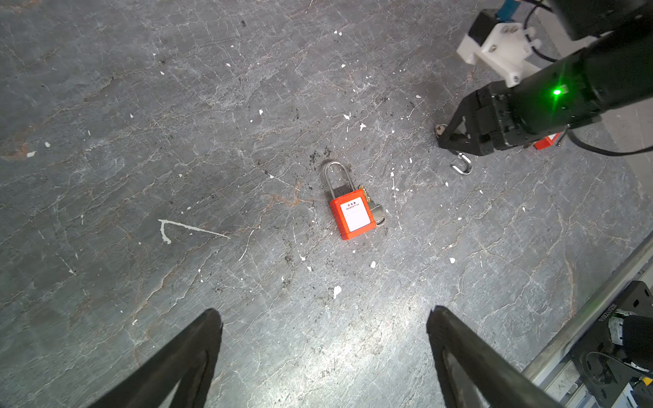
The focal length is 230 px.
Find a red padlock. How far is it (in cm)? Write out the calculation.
Position in the image: (354, 220)
Edge pixels: (329, 204), (363, 191)
Size in the image = √((363 - 329)² + (204 - 191)²) = 36 px
True size ≈ 4.3 cm
Depth = focal length · true size / size in the image = 230 · 4.3 / 36 = 27.5 cm
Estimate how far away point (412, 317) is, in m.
0.27
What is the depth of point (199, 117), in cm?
26.0
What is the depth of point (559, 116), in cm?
21.1
